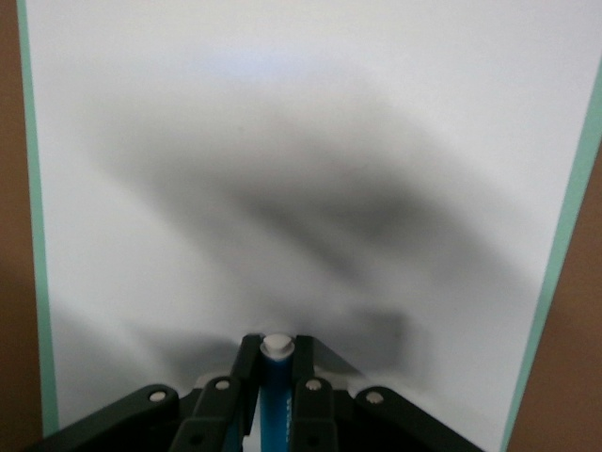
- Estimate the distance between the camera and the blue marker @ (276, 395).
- 0.14 meters.
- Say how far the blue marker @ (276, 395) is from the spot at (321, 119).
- 0.11 meters.
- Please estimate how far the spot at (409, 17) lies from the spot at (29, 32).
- 0.15 meters.
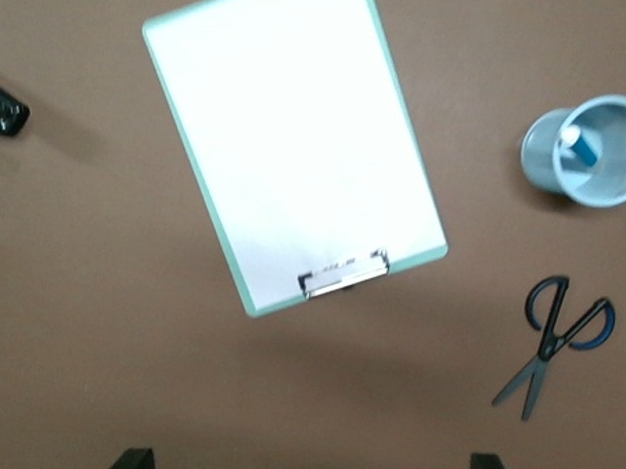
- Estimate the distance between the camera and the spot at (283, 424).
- 0.58 meters.
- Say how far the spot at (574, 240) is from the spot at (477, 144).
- 0.14 meters.
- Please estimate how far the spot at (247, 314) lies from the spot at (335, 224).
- 0.13 meters.
